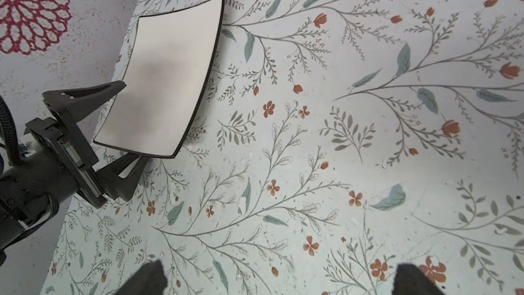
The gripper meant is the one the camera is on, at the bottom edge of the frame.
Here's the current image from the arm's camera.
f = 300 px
[request] How far off are the gripper fingertips from the plain white square plate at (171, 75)?
(1) 0.21 meters (2) 0.11 meters (3) 0.39 meters
[reply] 3
